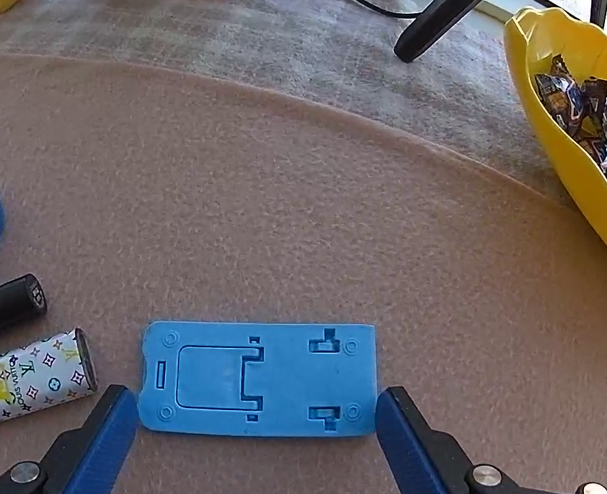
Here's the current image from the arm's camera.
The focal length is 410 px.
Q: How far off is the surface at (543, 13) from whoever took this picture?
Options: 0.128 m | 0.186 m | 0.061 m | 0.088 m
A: 0.186 m
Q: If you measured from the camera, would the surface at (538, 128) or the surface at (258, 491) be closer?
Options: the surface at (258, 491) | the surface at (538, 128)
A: the surface at (258, 491)
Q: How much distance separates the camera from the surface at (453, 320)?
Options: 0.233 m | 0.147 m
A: 0.147 m
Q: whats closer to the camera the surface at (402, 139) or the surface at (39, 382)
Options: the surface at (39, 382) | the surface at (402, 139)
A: the surface at (39, 382)
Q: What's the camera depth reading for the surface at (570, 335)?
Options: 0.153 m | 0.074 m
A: 0.153 m
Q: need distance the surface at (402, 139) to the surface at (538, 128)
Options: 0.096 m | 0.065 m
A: 0.065 m
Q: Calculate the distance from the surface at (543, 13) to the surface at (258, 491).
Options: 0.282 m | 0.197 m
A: 0.282 m
